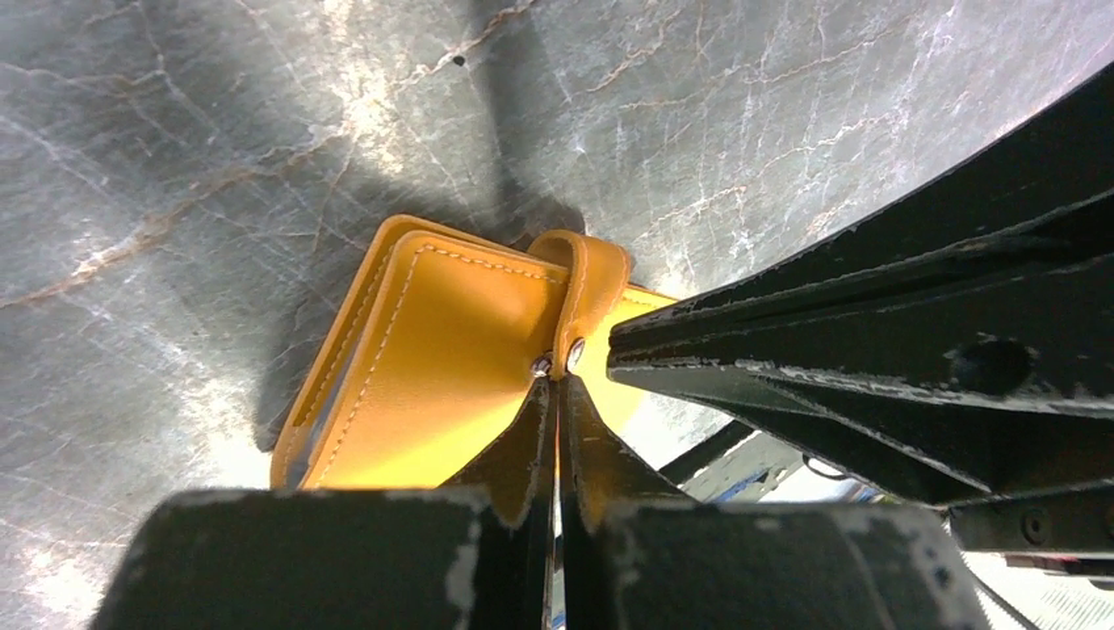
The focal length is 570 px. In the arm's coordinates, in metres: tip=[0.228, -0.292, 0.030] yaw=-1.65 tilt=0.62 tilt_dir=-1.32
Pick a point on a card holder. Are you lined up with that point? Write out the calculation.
Card holder: at (421, 368)
Going straight down, the gripper lands at: (512, 337)
Offset right in the picture ≈ -0.033 m
Offset up in the picture ≈ 0.019 m, after correcting for the viewing angle (in raw pixels, the point is below the landing spot)
Picture right, in the arm's axes = (cos(yaw), sin(yaw)) = (cos(-1.65), sin(-1.65)) = (-0.079, -0.997)
Picture up, in the arm's axes = (-sin(yaw), cos(yaw)) = (0.997, -0.079)
Move = offset right · picture right + offset up · picture up = -0.033 · (-0.079, -0.997) + 0.019 · (0.997, -0.079) = (0.022, 0.031) m
Target = tip + move = (0.228, -0.292) + (0.022, 0.031) = (0.250, -0.261) m
Distance to move = √(0.022² + 0.031²) = 0.038 m
Lined up (within 0.02 m)? 0.038 ≥ 0.02, so no
